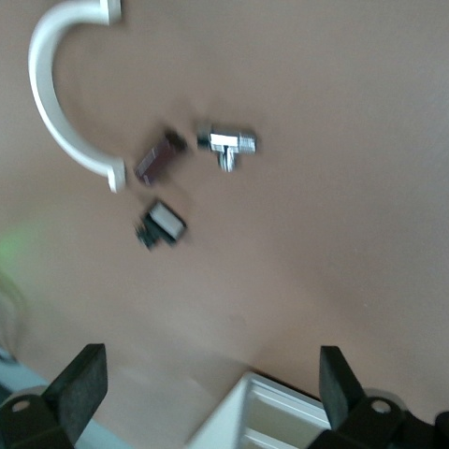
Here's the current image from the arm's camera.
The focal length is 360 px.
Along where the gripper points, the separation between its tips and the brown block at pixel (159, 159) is 22.2 cm.
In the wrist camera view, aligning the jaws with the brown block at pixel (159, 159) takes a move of 6.9 cm left and 11.5 cm up.
